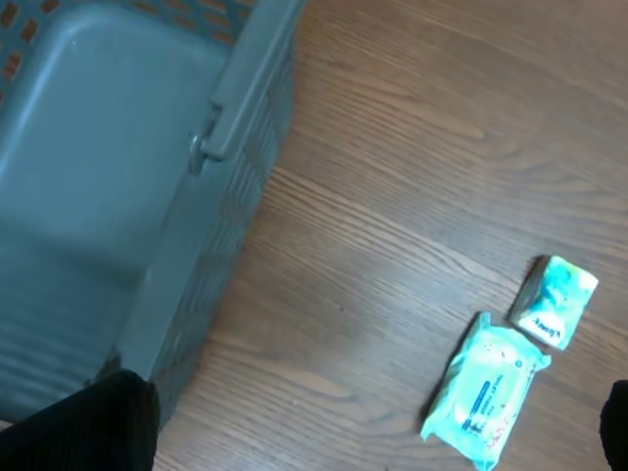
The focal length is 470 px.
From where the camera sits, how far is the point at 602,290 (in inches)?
16.88

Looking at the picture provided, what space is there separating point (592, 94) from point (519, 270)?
0.649ft

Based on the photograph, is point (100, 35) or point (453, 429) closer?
point (453, 429)

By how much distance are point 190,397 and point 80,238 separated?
172mm

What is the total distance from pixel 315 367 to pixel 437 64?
318mm

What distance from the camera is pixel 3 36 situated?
41.2cm

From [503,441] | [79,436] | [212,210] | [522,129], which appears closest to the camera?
[79,436]

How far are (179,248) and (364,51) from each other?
1.130ft

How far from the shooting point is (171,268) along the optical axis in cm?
19.6

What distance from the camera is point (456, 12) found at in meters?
0.464

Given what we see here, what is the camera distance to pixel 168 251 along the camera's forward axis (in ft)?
0.642

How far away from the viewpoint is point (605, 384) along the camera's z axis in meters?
0.420

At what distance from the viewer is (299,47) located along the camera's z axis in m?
0.468

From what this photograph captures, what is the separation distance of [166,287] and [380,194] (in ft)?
0.949

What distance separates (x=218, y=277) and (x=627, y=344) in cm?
38.8

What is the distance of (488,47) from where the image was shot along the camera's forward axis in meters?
0.458

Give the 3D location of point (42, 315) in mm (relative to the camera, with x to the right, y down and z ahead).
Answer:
(-231, 69, 438)

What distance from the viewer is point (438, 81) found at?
0.457m

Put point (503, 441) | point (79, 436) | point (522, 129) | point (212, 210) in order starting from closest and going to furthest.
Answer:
1. point (79, 436)
2. point (212, 210)
3. point (503, 441)
4. point (522, 129)

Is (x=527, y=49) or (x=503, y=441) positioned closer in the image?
(x=503, y=441)

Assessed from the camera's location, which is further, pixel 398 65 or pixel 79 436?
pixel 398 65

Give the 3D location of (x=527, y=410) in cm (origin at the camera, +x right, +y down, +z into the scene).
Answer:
(20.2, 16.7, 42.3)

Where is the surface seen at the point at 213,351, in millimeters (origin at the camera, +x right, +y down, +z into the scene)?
(-90, 106, 447)
